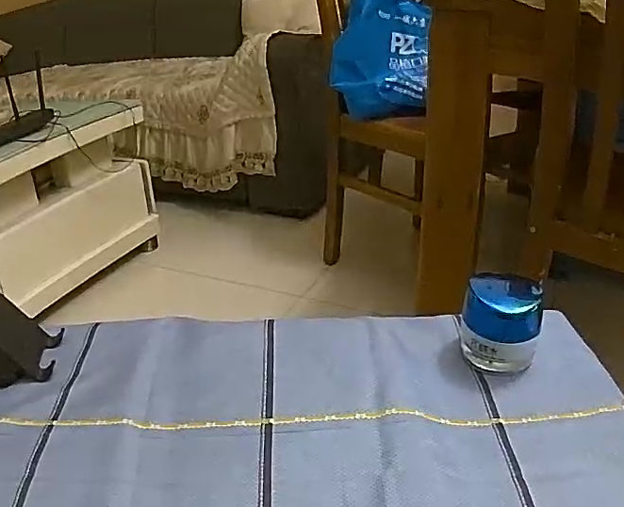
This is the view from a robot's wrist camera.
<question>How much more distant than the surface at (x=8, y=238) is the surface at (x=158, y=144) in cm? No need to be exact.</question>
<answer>65</answer>
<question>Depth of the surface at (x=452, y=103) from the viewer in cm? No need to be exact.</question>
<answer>85</answer>
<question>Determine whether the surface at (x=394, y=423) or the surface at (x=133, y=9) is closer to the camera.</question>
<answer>surface at (x=394, y=423)</answer>
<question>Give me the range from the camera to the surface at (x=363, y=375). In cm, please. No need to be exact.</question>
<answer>43</answer>
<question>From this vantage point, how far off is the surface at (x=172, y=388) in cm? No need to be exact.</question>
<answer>42</answer>
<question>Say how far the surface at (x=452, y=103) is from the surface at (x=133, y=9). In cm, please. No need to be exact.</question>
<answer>215</answer>
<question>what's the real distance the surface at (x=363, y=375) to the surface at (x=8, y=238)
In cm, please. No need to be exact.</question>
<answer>112</answer>
